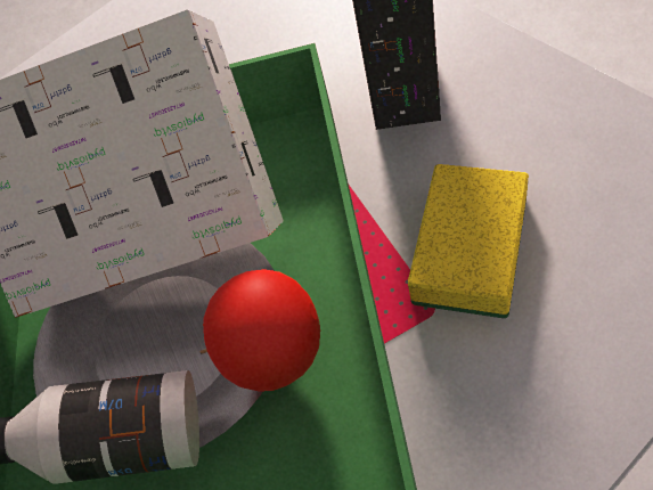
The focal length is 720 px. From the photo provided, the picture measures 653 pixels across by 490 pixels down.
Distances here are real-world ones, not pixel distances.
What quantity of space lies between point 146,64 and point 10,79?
97mm

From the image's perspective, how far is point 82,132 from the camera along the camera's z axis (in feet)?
1.666

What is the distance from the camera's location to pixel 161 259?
1.705 feet

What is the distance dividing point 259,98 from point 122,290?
209mm

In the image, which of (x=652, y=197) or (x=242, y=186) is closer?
(x=242, y=186)

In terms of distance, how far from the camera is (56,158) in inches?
20.21

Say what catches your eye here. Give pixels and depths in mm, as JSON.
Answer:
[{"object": "bottle", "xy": [101, 429], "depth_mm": 450}, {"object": "sponge", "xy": [470, 241], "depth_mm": 537}, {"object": "box", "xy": [116, 164], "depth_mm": 510}]

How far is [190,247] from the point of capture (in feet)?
1.692

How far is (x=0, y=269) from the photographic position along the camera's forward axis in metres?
0.534

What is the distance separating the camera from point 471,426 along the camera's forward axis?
19.56 inches

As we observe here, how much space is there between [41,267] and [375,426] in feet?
0.879

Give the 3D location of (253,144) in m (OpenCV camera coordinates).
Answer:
(-0.055, -0.077, 0.552)

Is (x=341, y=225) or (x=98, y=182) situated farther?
(x=341, y=225)

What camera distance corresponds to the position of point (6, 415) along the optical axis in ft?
1.827

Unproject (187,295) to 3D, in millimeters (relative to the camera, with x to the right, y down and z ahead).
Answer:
(-113, 41, 588)

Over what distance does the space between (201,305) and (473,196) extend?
232 mm

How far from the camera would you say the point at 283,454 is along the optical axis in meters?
0.508

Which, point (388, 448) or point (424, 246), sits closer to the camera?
point (388, 448)
